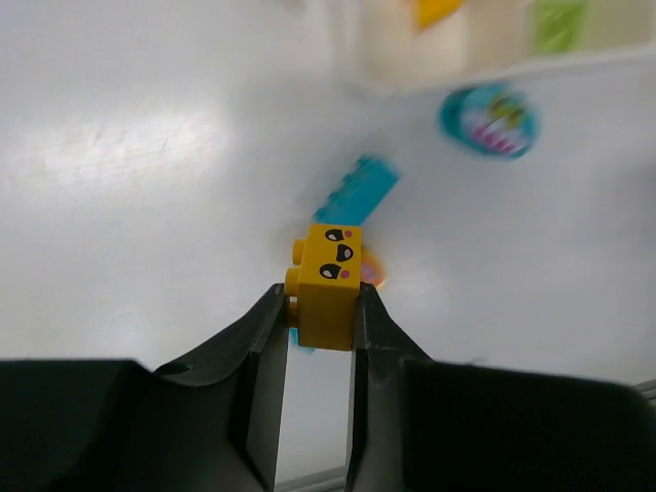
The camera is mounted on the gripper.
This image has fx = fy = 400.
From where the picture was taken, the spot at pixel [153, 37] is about 24.2 cm away.
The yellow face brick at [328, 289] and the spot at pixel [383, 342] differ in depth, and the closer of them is the spot at pixel [383, 342].
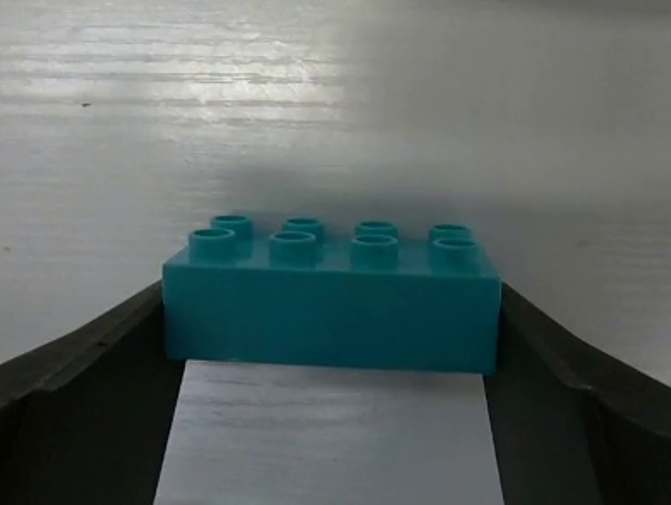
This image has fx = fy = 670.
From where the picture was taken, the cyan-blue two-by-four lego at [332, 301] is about 12.6 cm away.
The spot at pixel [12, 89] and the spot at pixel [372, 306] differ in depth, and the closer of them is the spot at pixel [372, 306].
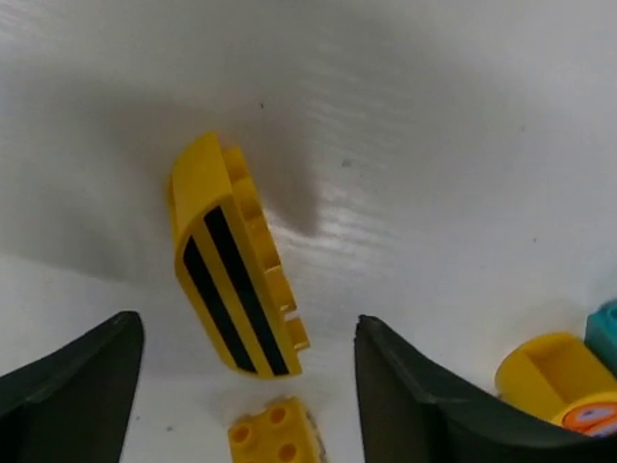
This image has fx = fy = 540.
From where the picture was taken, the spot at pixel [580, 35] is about 14.7 cm away.
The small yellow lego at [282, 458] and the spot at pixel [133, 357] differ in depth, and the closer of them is the spot at pixel [133, 357].
